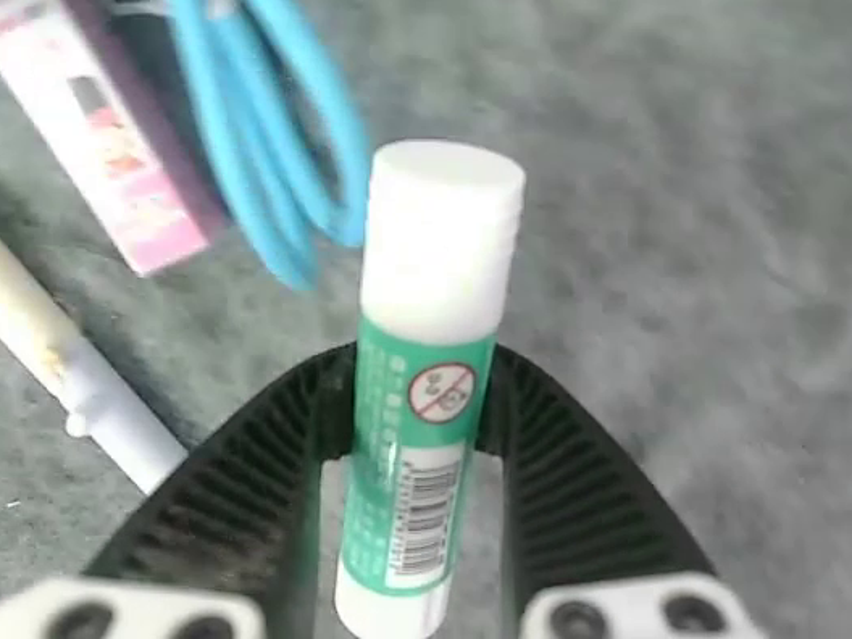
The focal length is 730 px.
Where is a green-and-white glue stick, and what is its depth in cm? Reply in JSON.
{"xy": [423, 350], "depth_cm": 10.6}
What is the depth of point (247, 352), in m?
0.165
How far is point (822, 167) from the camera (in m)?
0.154
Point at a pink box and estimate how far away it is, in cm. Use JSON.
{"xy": [78, 107], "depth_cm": 13.1}
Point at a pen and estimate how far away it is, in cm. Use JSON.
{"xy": [28, 333], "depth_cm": 15.9}
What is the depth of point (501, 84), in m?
0.148
